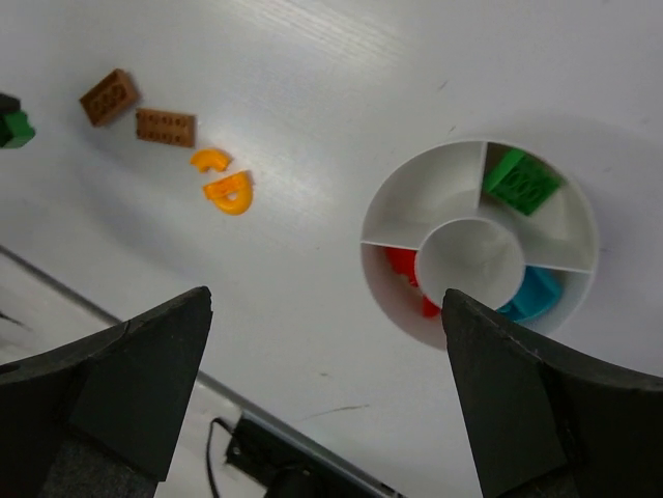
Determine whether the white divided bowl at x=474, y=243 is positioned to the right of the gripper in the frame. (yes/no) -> yes
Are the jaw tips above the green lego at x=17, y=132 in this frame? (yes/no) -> no
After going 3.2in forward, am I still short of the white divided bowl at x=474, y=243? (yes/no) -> yes
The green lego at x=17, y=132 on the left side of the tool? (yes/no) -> yes
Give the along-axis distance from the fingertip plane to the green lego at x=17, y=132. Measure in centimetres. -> 24.5cm
